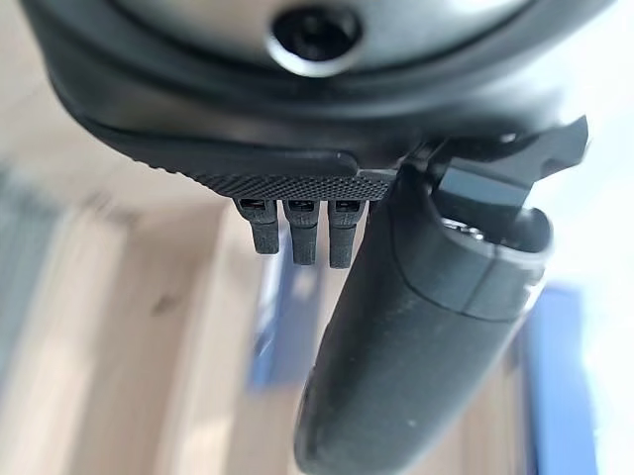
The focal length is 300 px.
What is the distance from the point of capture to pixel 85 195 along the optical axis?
51.1 cm

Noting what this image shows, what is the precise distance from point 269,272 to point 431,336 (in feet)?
1.633

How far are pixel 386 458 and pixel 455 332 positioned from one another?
0.146ft

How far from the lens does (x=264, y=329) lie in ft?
1.730

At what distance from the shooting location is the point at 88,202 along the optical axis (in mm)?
527

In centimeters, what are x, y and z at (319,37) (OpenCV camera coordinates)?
(-0.2, -3.0, 4.2)

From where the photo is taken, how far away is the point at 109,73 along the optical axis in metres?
0.046

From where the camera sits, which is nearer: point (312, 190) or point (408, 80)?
point (408, 80)

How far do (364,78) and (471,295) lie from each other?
43mm

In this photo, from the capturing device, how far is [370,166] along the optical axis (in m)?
0.061

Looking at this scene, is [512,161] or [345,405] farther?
[345,405]

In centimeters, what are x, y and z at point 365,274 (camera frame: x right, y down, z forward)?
(0.8, 0.6, 6.8)

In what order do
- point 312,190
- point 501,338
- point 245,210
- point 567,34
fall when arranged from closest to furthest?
point 567,34
point 501,338
point 312,190
point 245,210

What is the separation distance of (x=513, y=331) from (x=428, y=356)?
18mm

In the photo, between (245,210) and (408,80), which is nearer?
(408,80)

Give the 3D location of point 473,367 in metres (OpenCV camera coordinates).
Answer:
(0.031, 0.026, 0.066)

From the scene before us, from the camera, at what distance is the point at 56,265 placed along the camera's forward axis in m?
0.585

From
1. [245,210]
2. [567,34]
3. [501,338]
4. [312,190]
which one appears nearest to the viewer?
[567,34]

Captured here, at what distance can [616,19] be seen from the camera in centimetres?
3.6

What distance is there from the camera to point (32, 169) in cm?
47.1

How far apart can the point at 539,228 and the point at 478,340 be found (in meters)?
0.025

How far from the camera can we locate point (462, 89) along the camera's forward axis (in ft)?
0.148

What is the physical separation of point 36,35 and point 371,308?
2.92 inches
